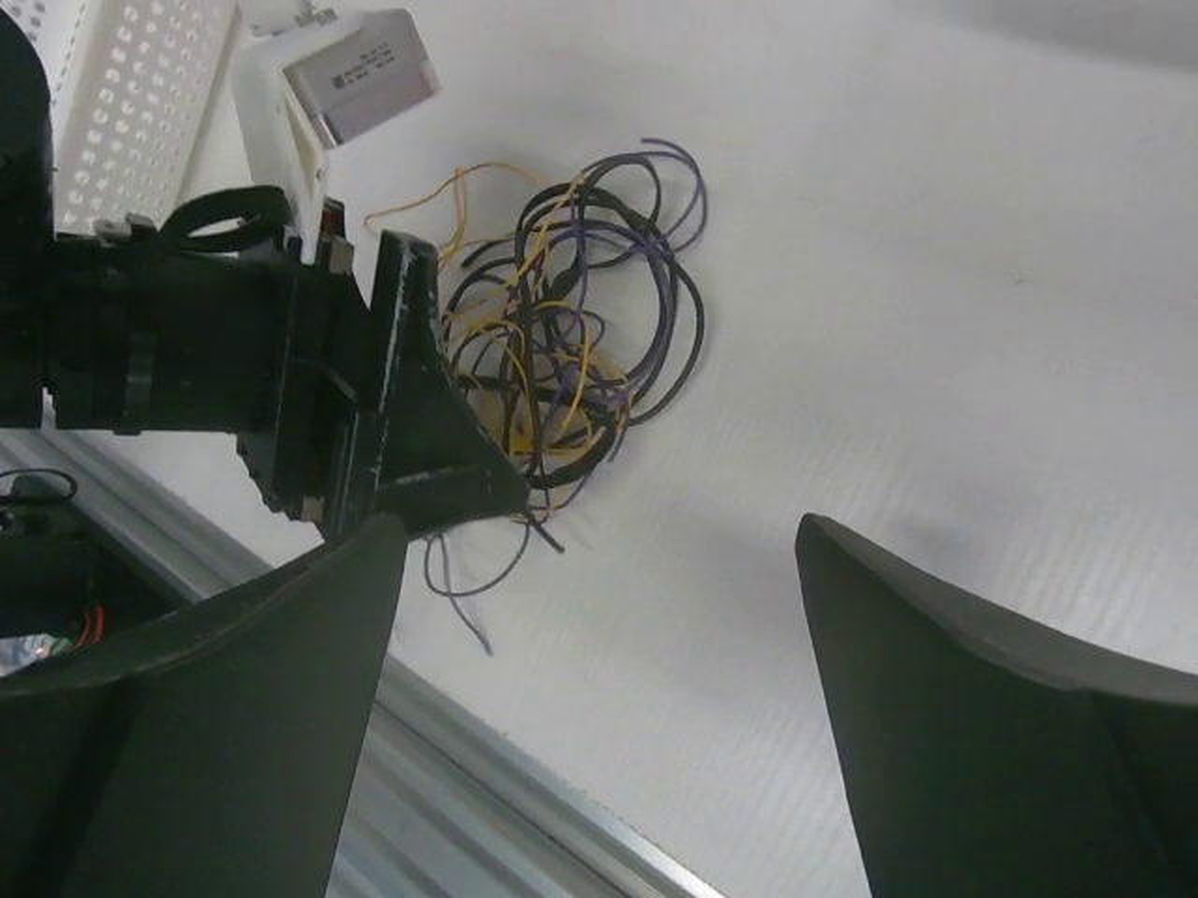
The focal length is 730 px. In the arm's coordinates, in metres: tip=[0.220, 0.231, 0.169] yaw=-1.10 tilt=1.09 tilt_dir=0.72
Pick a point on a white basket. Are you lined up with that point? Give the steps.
White basket: pixel (131, 64)
Where the gripper would land, going straight down: (776, 545)
Error right in the image ≈ -0.343 m
Error up in the image ≈ 0.272 m
Image right, in the arm's axes = (cos(yaw), sin(yaw)) = (cos(-1.10), sin(-1.10)) = (0.454, -0.891)
Image up, in the arm's axes = (-sin(yaw), cos(yaw)) = (0.891, 0.454)
Move = error right × image right + error up × image up = -0.343 × (0.454, -0.891) + 0.272 × (0.891, 0.454) = (0.087, 0.429) m
Target = tip + move = (0.220, 0.231) + (0.087, 0.429) = (0.307, 0.660) m
Distance to move = √(0.087² + 0.429²) = 0.438 m
Lined up (within 0.02 m)? 0.438 ≥ 0.02, so no
